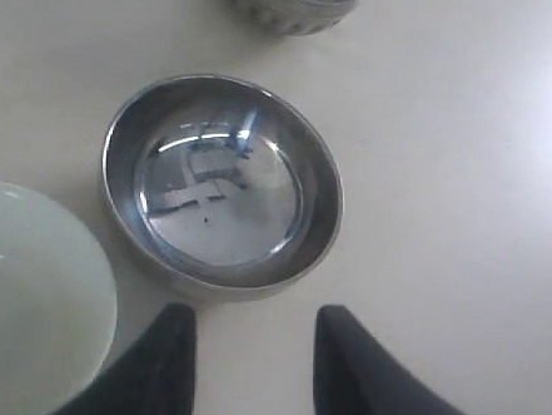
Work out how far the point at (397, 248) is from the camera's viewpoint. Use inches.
17.5 in

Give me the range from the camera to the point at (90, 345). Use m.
0.305 m

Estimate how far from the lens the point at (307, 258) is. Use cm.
34.9 cm

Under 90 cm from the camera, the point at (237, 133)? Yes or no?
yes

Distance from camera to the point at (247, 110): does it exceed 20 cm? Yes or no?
yes

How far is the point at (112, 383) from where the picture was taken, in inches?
3.4 in

